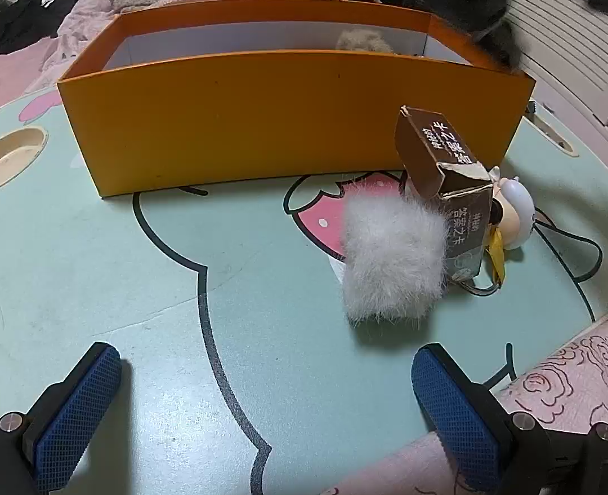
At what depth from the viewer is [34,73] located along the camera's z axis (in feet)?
2.002

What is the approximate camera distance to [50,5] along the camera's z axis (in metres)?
0.713

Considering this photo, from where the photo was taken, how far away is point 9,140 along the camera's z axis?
0.706ft

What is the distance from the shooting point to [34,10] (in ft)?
2.262

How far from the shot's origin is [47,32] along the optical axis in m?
0.749

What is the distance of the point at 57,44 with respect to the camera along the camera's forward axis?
0.613m

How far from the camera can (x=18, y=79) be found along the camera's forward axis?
593 millimetres

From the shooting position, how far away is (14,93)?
21.77 inches
